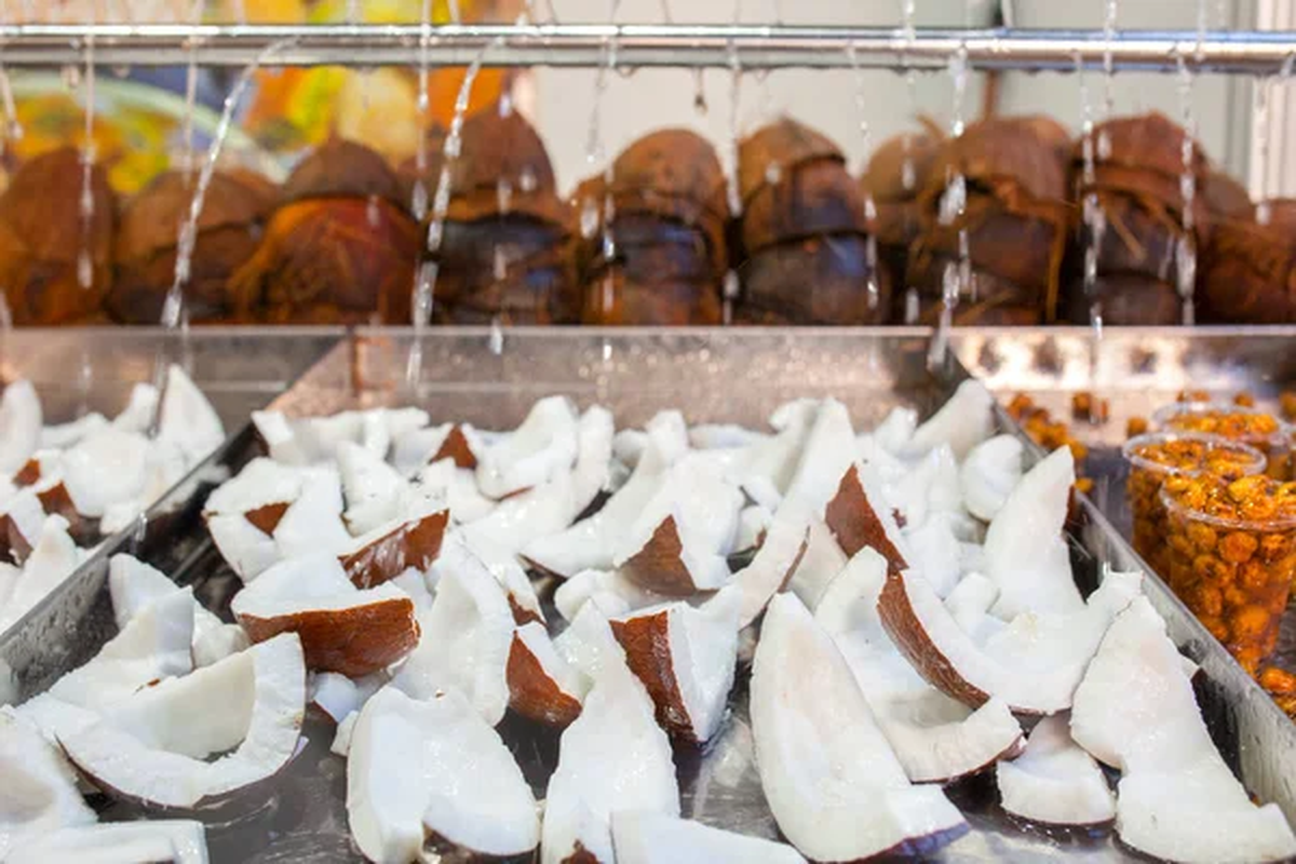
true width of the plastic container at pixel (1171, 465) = 6 cm
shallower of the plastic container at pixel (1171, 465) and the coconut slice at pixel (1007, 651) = The coconut slice
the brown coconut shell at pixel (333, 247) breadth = 13 cm
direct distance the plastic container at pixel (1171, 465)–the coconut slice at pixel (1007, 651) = 16 cm
